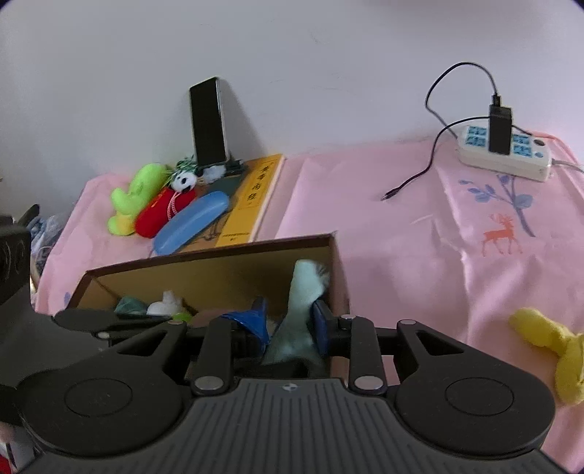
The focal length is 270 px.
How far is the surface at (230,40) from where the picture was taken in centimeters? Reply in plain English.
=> Its depth is about 37.2 centimetres.
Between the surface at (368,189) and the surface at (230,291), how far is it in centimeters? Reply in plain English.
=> Around 25.0 centimetres, point to point.
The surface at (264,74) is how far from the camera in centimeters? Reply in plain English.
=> Depth: 41.4 centimetres.
